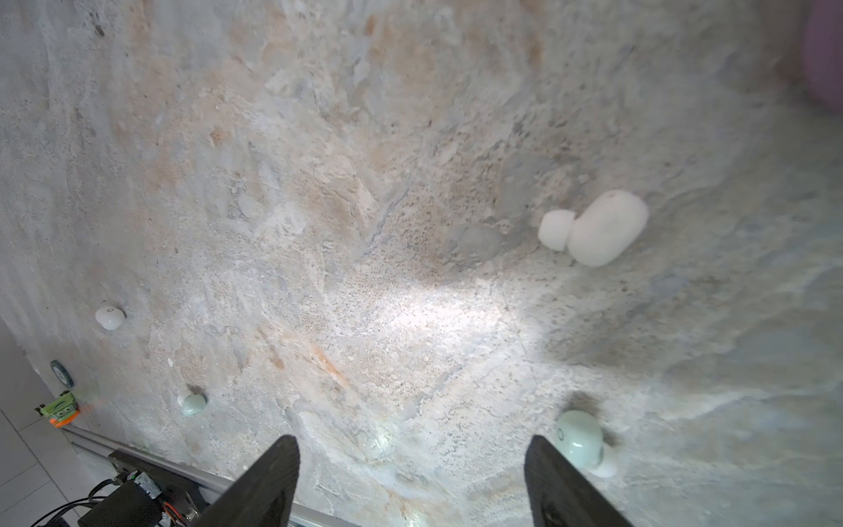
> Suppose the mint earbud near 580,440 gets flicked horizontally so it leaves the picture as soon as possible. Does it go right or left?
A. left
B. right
B
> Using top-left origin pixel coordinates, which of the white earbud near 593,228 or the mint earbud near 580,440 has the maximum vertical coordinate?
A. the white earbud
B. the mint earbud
B
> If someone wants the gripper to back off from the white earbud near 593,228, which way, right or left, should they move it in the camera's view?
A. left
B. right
A
